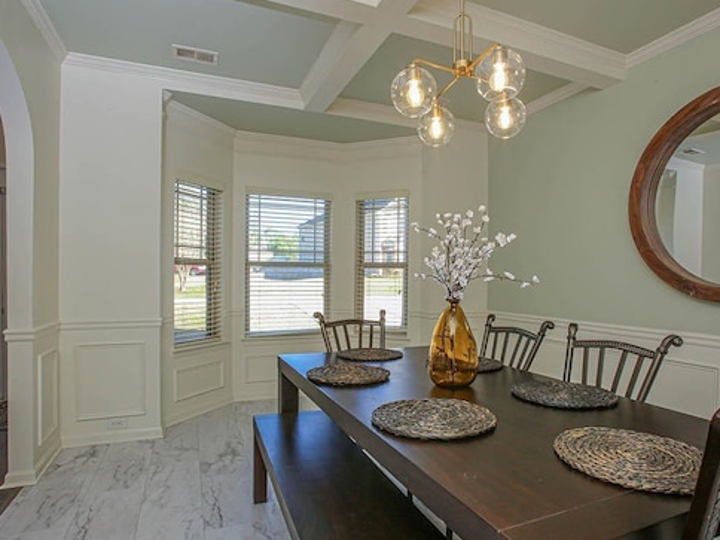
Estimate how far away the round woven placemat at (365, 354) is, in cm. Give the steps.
Edges: (336, 354), (402, 354)
Actual span: about 38.3 cm
Span in pixels = 402 - 336 = 66 px
Focal length: about 440 px
Distance = focal length * actual span / span in pixels = 440 * 38.3 / 66 = 255.3 cm
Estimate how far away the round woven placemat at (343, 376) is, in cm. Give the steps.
Edges: (306, 374), (390, 374)
Actual span: about 37.9 cm
Span in pixels = 390 - 306 = 84 px
Distance = focal length * actual span / span in pixels = 440 * 37.9 / 84 = 198.5 cm
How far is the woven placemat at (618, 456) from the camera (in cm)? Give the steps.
Edges: (553, 444), (699, 473)
Actual span: about 37.6 cm
Span in pixels = sqrt((699 - 553)^2 + (473 - 444)^2) = 149 px
Distance = focal length * actual span / span in pixels = 440 * 37.6 / 149 = 111.0 cm
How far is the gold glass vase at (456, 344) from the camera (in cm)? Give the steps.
Edges: (453, 299), (453, 389)
Actual span: about 38.5 cm
Span in pixels = 389 - 299 = 90 px
Distance = focal length * actual span / span in pixels = 440 * 38.5 / 90 = 188.2 cm
